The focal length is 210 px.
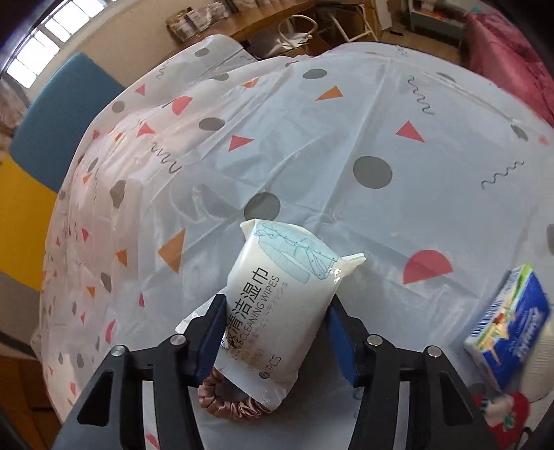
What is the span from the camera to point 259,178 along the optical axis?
17.7cm

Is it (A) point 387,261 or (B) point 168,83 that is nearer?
(A) point 387,261

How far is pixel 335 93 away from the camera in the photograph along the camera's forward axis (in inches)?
7.26

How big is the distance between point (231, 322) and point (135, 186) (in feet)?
0.547

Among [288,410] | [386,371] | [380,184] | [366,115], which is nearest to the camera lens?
[386,371]

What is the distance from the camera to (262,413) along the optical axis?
118 millimetres

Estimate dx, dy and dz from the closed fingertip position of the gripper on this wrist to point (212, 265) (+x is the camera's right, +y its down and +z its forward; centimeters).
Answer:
(-4.9, -1.6, 3.2)

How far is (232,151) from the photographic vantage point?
19.6 centimetres

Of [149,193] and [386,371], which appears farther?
[149,193]

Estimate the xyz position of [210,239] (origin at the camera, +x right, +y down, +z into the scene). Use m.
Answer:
(-0.053, -0.002, 0.168)

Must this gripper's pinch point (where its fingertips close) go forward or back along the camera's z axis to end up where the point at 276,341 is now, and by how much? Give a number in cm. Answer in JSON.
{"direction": "back", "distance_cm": 2.6}

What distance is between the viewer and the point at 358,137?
0.160 metres

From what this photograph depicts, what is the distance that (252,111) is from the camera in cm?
21.6

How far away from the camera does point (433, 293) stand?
0.361 ft

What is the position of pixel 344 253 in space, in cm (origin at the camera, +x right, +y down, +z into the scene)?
(4.7, 0.8, 13.9)

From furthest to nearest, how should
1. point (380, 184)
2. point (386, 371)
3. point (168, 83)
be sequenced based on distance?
point (168, 83) > point (380, 184) > point (386, 371)

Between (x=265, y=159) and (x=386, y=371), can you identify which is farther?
(x=265, y=159)

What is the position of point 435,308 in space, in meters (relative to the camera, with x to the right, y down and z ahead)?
(0.106, 0.044, 0.107)

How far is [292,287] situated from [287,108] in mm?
193

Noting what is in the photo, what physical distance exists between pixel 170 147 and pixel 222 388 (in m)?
0.233

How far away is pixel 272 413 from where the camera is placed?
0.119m

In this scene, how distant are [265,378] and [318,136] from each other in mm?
192

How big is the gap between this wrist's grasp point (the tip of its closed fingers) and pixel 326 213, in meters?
0.070

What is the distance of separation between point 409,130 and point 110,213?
32.2cm

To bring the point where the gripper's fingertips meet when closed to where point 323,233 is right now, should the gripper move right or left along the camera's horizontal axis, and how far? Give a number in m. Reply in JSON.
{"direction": "right", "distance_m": 0.034}

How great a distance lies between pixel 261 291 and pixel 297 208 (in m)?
0.076

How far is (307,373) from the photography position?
123mm
